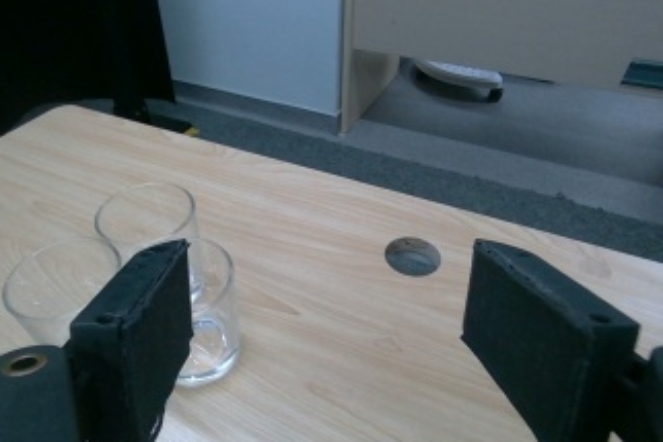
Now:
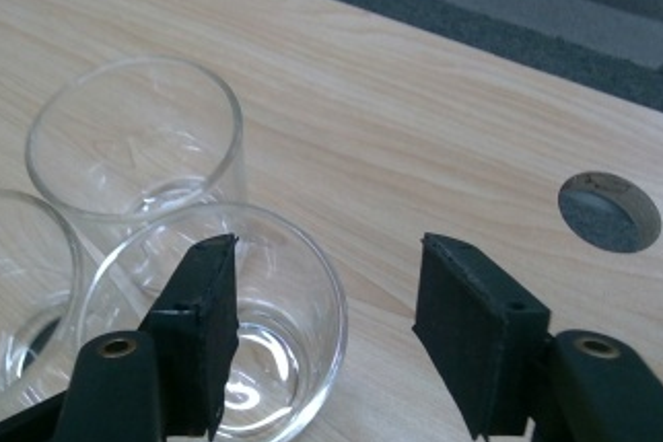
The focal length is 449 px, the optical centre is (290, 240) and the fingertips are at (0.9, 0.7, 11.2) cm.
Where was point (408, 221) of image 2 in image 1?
[297, 267]
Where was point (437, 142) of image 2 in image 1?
[317, 227]
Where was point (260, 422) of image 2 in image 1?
[205, 366]
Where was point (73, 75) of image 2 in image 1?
[102, 202]
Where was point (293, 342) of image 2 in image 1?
[226, 328]
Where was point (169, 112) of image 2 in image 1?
[162, 219]
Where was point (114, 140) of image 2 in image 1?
[129, 235]
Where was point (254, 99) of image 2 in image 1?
[211, 210]
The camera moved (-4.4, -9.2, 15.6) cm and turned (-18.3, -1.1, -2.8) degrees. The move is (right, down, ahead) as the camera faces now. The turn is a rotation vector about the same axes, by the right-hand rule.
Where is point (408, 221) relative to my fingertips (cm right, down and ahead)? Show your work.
Same point in image 1: (297, 267)
Lens distortion: small
Corrected for the turn = (297, 267) rotated by (18.3, 1.1, 2.8) degrees = (308, 121)
Shift in x = 308 - 408 = -100 px
Pixels from centre = 308 - 290 = 18 px
Depth = (focal length * move right - pixels from centre * move ahead) / shift = (449 * (-4.4) - 18 * 15.6) / (-100) = (-1975.6 - 280.8) / (-100) = -2256.4 / (-100) = 22.6 cm
Right of the camera = (x - centre x) * depth / focal length = (408 - 290) * 22.6 / 449 = 5.9 cm
Down from the camera = (y - centre y) * depth / focal length = (221 - 240) * 22.6 / 449 = -1.0 cm
Offset = (right, down, depth) - fingertips = (5.9, -1.0, 22.6) - (0.9, 0.7, 11.2) = (5.0, -1.7, 11.4) cm
Between the fingers? no
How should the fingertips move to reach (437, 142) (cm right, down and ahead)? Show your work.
Same point in image 1: (317, 227)
Lens distortion: small
Corrected for the turn = (317, 227) rotated by (18.3, 1.1, 2.8) degrees = (332, 79)
Shift in x = 332 - 437 = -105 px
Pixels from centre = 332 - 290 = 42 px
Depth = (focal length * move right - pixels from centre * move ahead) / shift = (449 * (-4.4) - 42 * 15.6) / (-105) = (-1975.6 - 655.2) / (-105) = -2630.8 / (-105) = 25.1 cm
Right of the camera = (x - centre x) * depth / focal length = (437 - 290) * 25.1 / 449 = 8.2 cm
Down from the camera = (y - centre y) * depth / focal length = (142 - 240) * 25.1 / 449 = -5.5 cm
Offset = (right, down, depth) - fingertips = (8.2, -5.5, 25.1) - (0.9, 0.7, 11.2) = (7.3, -6.2, 13.9) cm
Between the fingers? no
